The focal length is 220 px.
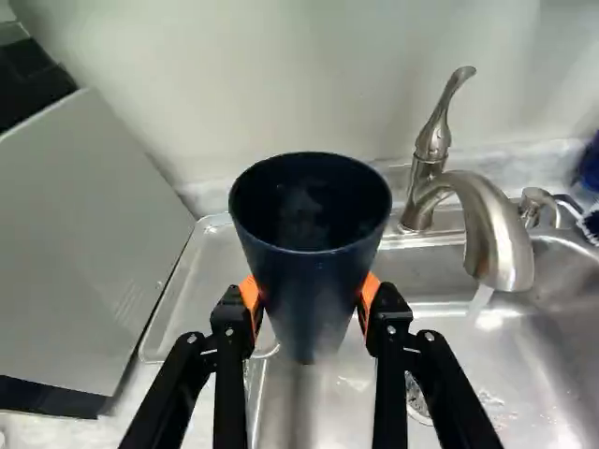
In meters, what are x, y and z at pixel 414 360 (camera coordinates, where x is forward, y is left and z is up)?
(0.114, -0.054, -0.064)

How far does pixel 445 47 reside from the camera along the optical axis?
324mm

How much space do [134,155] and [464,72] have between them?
1.600ft

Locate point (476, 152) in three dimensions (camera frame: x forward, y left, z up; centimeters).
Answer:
(43.2, -32.7, 15.9)

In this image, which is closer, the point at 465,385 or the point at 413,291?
the point at 465,385

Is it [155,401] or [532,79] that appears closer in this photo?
[155,401]

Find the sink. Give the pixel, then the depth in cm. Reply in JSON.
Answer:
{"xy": [505, 360], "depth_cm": 45.4}

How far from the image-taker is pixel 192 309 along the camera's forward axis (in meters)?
0.420

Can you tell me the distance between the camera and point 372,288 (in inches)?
6.10

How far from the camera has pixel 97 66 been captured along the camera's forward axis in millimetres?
353

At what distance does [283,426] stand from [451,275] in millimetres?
427

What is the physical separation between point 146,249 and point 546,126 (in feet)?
2.497

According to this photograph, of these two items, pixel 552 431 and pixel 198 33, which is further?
pixel 552 431

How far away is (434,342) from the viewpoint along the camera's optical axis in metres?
0.115

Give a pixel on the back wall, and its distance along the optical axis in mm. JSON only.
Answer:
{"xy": [281, 84], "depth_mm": 370}

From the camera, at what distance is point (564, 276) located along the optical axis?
39.2cm

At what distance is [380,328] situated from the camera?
124mm

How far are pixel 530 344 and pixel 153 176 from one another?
82.5 centimetres

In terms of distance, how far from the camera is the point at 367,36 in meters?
0.319

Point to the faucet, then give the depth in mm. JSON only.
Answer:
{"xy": [496, 239], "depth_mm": 186}
